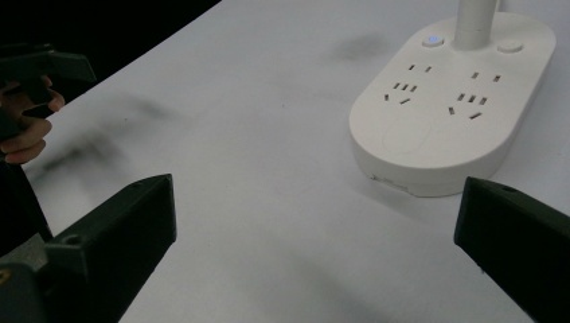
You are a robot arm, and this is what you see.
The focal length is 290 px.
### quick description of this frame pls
A white multi-socket power strip with a post sits on a pale tabletop between two dark gripper jaws, with a hand holding a dark device at the left edge.

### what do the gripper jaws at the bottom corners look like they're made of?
They look like dark plastic.

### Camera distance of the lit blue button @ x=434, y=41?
approximately 230 mm

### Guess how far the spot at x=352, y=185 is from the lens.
approximately 204 mm

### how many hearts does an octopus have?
three

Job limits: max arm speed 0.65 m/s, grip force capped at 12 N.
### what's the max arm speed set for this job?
The max arm speed is 0.65 m/s.

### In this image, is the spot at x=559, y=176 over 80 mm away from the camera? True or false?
true

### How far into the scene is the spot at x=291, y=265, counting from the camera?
approximately 180 mm

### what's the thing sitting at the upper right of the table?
a white power strip with a post

